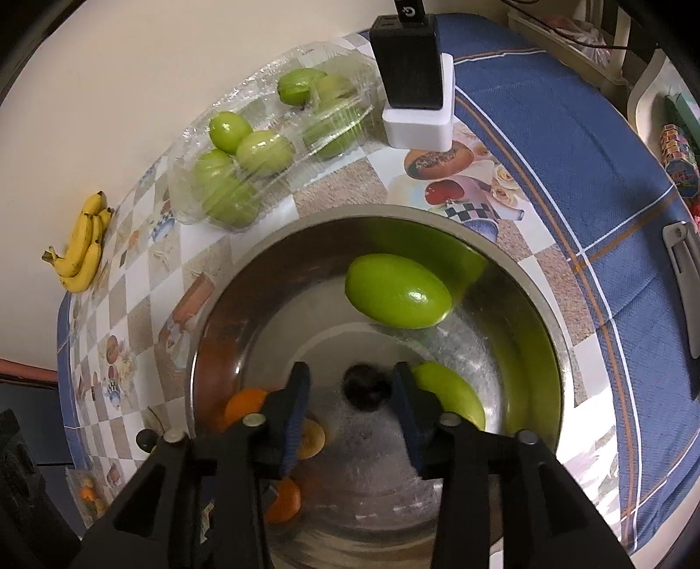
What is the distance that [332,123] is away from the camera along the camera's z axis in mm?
156

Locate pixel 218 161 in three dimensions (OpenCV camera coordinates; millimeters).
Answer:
(-116, -124, 196)

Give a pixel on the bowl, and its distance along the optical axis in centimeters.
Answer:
(547, 315), 10.1 centimeters

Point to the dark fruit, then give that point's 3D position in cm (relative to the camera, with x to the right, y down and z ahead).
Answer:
[365, 388], at (1.0, 5.2, 15.5)

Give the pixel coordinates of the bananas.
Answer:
(82, 245)

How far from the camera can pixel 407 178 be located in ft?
0.567

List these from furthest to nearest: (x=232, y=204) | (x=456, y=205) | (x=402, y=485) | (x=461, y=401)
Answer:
1. (x=232, y=204)
2. (x=456, y=205)
3. (x=402, y=485)
4. (x=461, y=401)

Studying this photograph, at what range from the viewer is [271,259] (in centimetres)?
16.1

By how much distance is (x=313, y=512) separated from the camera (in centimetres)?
14.6

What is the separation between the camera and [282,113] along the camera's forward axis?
23.0 centimetres

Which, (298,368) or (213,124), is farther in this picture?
(213,124)

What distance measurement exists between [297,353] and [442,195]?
0.143 metres

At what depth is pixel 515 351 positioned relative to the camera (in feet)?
0.401

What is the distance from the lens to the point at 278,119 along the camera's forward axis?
23.0 centimetres

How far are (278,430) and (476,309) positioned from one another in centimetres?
11.7

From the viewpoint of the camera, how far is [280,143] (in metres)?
0.162

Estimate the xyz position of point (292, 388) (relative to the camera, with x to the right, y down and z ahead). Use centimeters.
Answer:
(-2.2, 3.4, 10.0)

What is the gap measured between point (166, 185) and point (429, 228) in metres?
0.349

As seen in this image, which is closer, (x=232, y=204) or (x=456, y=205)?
(x=456, y=205)

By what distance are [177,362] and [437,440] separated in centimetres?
23.3
